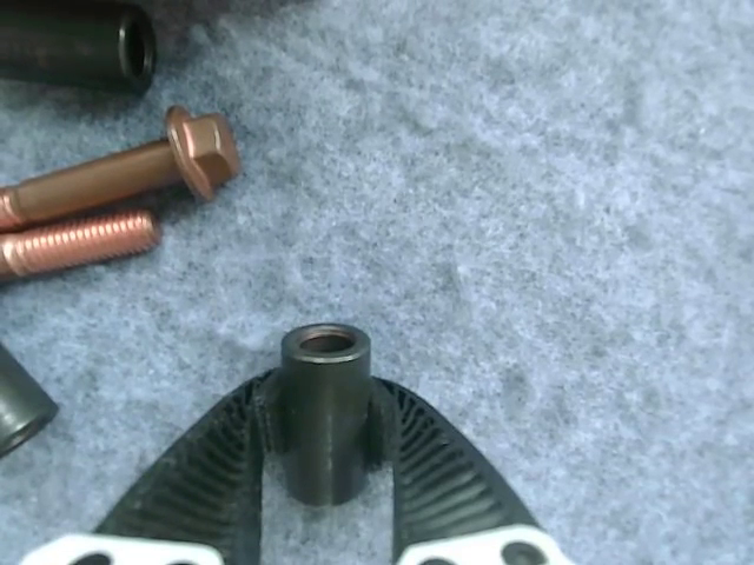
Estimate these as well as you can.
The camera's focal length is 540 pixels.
Measure the black sleeve at 323,412 for me, longest side. Answer in a sentence.
Physically, the black sleeve at 323,412 is about 3.7 cm in length.

What's the black sleeve at 323,412's width? Answer in a sentence.
Edge to edge, the black sleeve at 323,412 spans 2.1 cm.

Please report the distance between the lens and the black sleeve at 323,412. Answer in a sentence.
Looking through the camera, the black sleeve at 323,412 is about 10.5 cm away.

